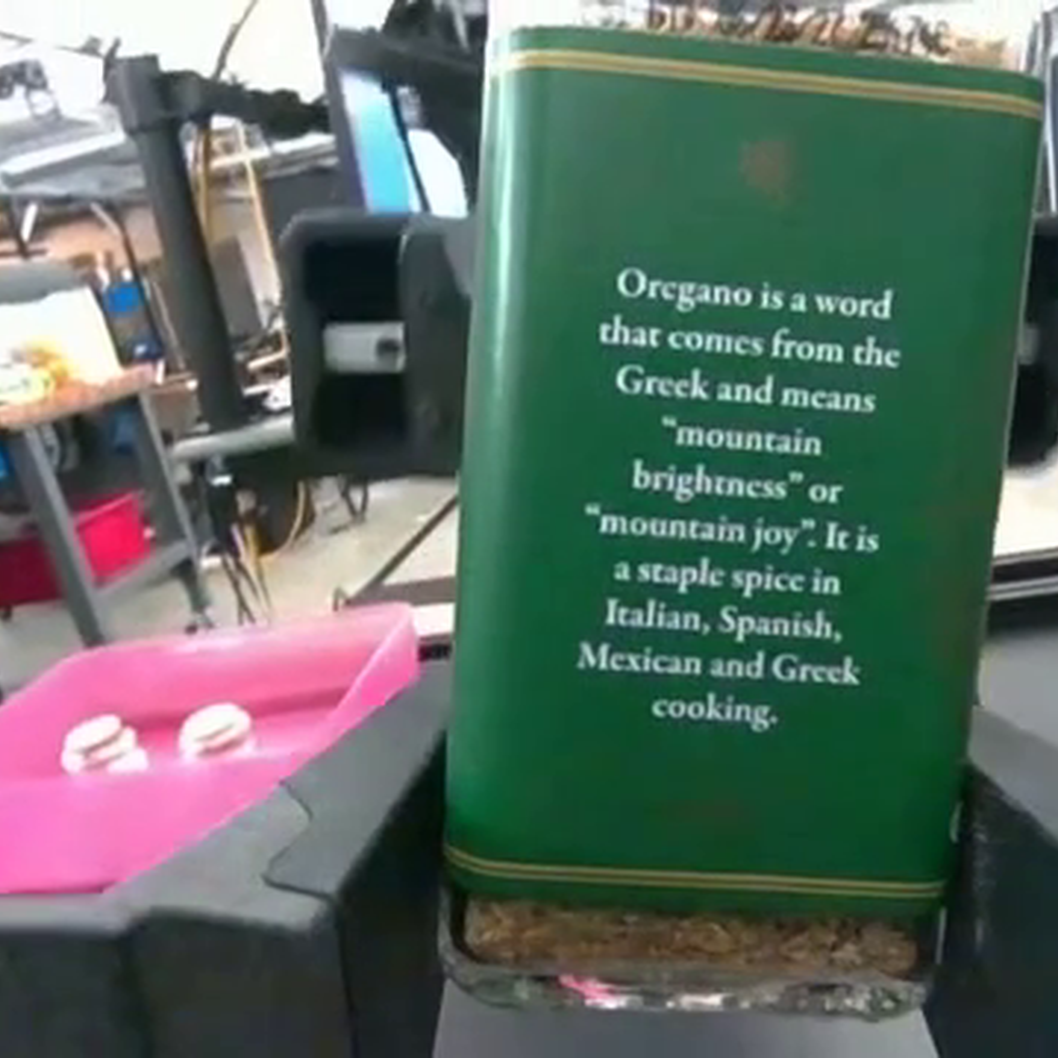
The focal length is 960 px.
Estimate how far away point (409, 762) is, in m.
0.080
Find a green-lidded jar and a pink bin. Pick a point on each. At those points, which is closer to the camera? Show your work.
Green-lidded jar: at (759, 180), depth: about 7.0 cm
Pink bin: at (16, 827), depth: about 48.3 cm
Compare the depths: 7.0 < 48.3
Closer to the camera: green-lidded jar
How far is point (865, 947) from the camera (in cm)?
7.9
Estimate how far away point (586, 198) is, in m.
0.071
